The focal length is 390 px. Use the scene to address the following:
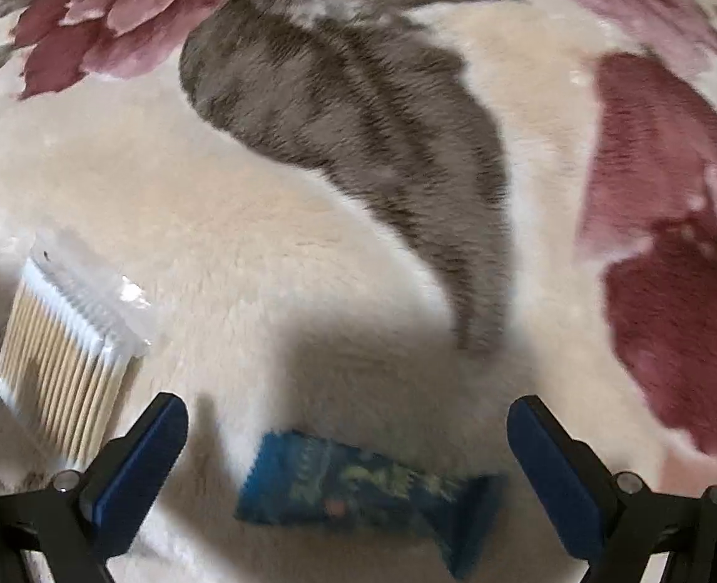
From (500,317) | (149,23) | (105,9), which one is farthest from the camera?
(105,9)

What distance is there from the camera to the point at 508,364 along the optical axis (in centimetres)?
12.9

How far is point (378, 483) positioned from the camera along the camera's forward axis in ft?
0.34

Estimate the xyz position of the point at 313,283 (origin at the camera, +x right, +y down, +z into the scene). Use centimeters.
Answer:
(-1.6, -0.3, 13.7)

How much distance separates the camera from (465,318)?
5.38 inches

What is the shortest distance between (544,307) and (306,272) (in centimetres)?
9.2

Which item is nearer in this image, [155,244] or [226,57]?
[155,244]

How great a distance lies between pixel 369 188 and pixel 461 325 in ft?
0.22

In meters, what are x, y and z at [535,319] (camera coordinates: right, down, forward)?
(0.067, 0.010, 0.136)

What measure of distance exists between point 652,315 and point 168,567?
23.0cm

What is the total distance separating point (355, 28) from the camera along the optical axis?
194mm

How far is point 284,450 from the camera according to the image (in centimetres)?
12.0

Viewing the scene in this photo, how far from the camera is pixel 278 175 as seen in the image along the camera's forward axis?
164 millimetres

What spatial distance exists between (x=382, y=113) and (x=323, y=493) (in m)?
0.16

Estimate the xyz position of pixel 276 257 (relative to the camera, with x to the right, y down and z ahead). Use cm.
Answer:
(-3.0, -1.3, 14.0)

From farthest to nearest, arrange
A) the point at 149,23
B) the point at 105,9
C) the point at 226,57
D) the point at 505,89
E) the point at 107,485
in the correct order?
1. the point at 105,9
2. the point at 149,23
3. the point at 226,57
4. the point at 505,89
5. the point at 107,485

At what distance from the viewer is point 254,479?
0.380 feet

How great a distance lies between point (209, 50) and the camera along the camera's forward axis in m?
0.21

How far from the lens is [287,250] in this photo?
0.14 meters

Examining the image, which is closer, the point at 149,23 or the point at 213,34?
the point at 213,34

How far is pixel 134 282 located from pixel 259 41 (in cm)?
17.6

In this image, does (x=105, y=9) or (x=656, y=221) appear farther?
(x=105, y=9)

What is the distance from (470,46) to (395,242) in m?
0.13
